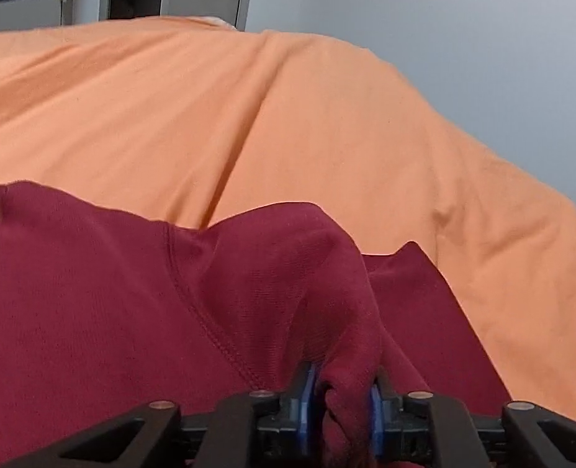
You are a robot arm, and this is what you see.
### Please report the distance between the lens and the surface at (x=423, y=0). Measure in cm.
174.1

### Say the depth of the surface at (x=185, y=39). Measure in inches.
25.0

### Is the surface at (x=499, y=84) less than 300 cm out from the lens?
yep

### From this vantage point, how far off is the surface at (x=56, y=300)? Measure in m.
0.164

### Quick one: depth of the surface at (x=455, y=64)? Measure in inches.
65.6

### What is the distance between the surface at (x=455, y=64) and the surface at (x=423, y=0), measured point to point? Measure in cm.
35.0

